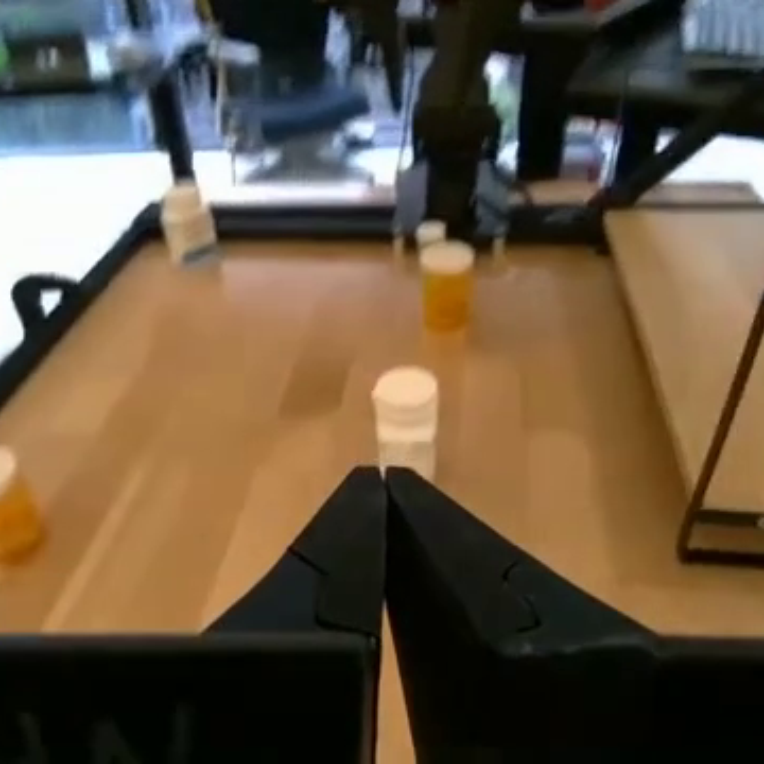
Please tell me how long the white bottle seen at <187, 215> is. Give it in inches. Leave out the unit. Answer: 3.3
How wide is the white bottle seen at <187, 215>, for grasping purposes? Give it in inches. Leave out the unit. Answer: 2.2
Tell me the distance from the camera to the white bottle seen at <187, 215>. Give it in inches. Leave out the unit. Answer: 28.9
